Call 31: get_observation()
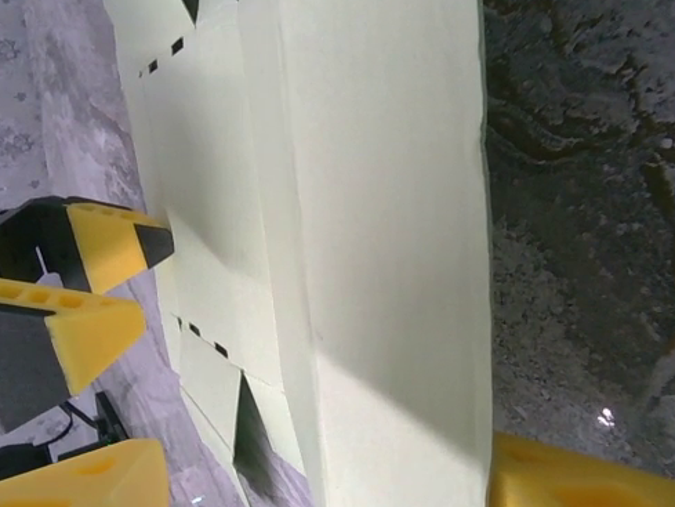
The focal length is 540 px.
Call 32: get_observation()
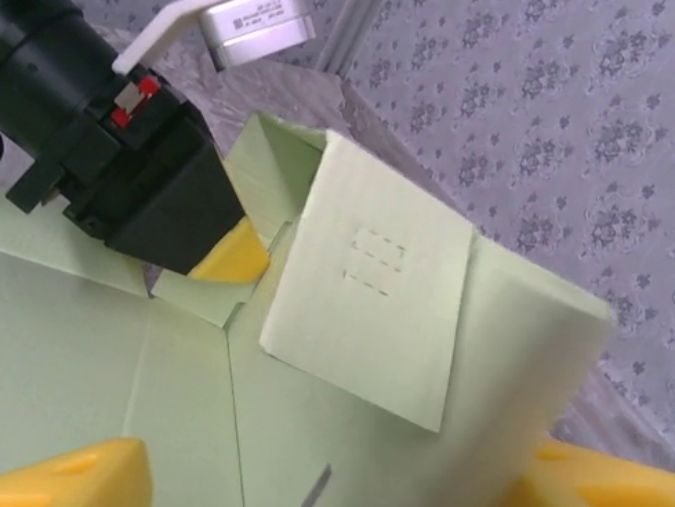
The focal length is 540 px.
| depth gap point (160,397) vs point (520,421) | 11 centimetres |
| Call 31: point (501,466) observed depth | 8 centimetres |
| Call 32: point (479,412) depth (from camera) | 8 centimetres |
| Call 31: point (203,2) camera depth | 21 centimetres |
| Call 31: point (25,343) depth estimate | 20 centimetres |
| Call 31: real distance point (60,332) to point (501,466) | 18 centimetres |
